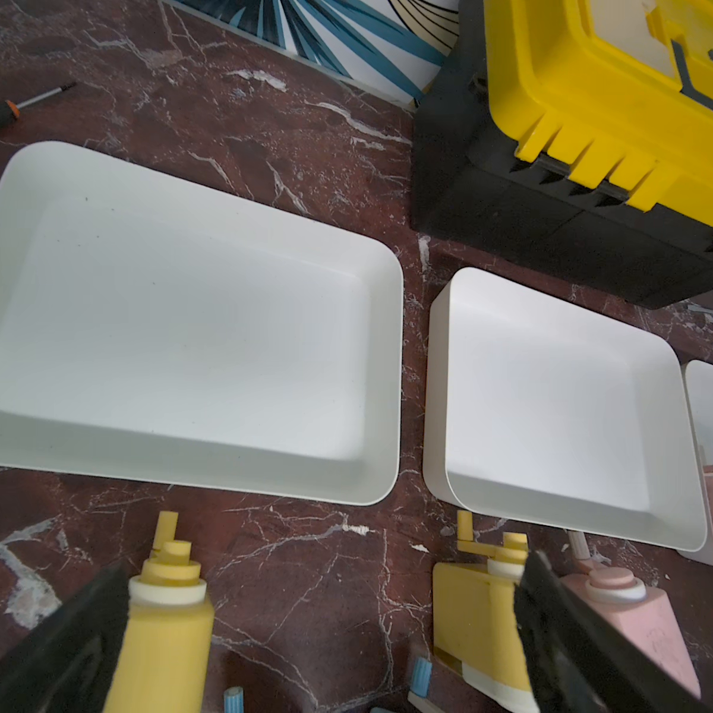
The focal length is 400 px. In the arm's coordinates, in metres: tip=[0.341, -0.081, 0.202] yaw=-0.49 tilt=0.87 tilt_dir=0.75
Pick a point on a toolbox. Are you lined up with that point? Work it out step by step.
Toolbox: pixel (636, 147)
Spot straight below the gripper: (214, 534)
Gap right in the image ≈ 0.228 m
Gap up in the image ≈ 0.223 m
Image right, in the arm's axes = (cos(yaw), sin(yaw)) = (cos(-0.49), sin(-0.49)) = (0.882, -0.471)
Image up, in the arm's axes = (-sin(yaw), cos(yaw)) = (0.471, 0.882)
Move = gap right × image right + gap up × image up = 0.228 × (0.882, -0.471) + 0.223 × (0.471, 0.882) = (0.306, 0.089) m
Target = tip + move = (0.341, -0.081) + (0.306, 0.089) = (0.647, 0.008) m
Length of the move = √(0.306² + 0.089²) = 0.319 m
Lined up (within 0.02 m)? 0.319 ≥ 0.02, so no
